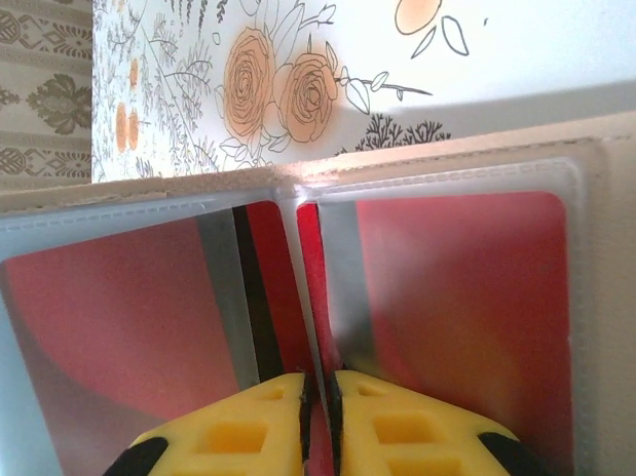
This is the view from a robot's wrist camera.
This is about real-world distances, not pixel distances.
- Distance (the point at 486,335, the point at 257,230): 5.2 centimetres
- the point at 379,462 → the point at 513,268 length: 3.5 centimetres
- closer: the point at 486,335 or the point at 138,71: the point at 486,335
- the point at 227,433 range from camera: 6.9 centimetres
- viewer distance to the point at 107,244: 7.6 centimetres
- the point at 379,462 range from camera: 5.6 centimetres
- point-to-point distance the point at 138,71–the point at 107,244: 23.9 centimetres
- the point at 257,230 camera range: 9.2 centimetres
